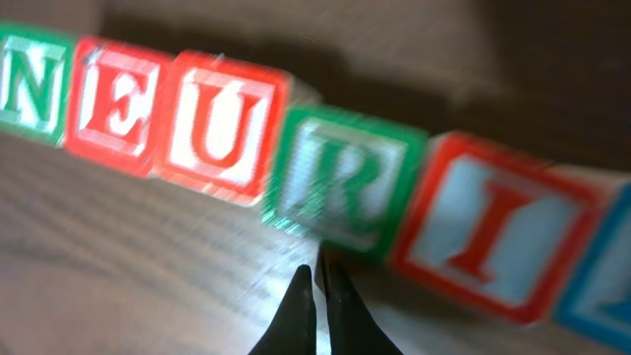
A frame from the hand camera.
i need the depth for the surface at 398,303 approx. 9.8 centimetres
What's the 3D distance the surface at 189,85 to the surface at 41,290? approx. 13.1 centimetres
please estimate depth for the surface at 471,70 approx. 8.6 centimetres
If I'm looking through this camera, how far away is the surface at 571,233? approx. 5.7 centimetres
